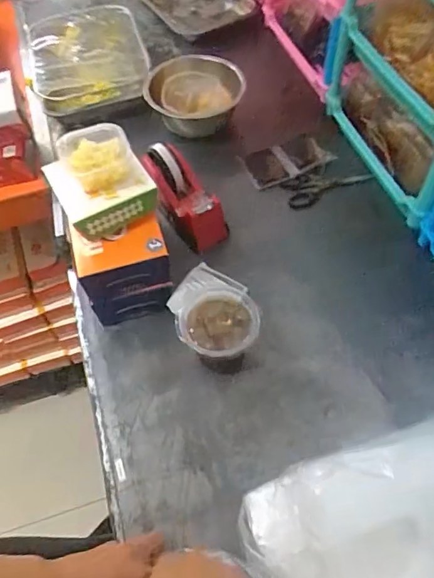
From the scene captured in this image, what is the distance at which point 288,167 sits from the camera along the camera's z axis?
0.763m

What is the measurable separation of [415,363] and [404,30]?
0.464 m

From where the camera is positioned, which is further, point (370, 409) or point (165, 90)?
point (165, 90)

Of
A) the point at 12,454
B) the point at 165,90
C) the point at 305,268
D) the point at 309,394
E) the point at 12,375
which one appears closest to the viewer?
the point at 309,394

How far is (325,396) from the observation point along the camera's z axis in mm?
572

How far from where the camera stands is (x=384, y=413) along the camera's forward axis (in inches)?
21.67

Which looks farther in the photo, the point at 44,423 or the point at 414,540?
the point at 44,423

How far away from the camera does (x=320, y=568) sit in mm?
455

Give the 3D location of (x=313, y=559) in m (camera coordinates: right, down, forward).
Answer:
(0.096, 0.271, 0.461)

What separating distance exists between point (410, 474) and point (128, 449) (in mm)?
314

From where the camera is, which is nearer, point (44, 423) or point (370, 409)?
point (370, 409)

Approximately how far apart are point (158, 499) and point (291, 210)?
47.2 cm

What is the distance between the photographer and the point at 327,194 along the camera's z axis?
2.484ft

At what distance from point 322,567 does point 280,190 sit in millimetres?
538

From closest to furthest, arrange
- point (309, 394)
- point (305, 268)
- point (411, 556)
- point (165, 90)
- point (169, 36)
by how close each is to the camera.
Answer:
point (411, 556) < point (309, 394) < point (305, 268) < point (165, 90) < point (169, 36)

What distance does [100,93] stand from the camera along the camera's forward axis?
2.786ft

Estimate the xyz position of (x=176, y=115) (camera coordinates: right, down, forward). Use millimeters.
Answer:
(-68, -290, 769)

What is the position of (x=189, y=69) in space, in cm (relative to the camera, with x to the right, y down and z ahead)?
(-4.8, -37.6, 79.0)

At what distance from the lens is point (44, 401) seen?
1476 millimetres

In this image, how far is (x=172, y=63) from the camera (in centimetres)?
81.7

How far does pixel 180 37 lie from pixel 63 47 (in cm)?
25.6

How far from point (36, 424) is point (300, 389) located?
1167mm

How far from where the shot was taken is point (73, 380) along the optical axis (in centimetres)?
136.2
